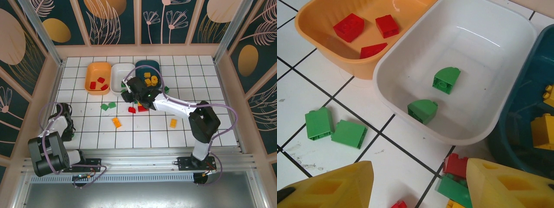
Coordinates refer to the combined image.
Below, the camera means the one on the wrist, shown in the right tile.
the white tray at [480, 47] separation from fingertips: 29.0 cm
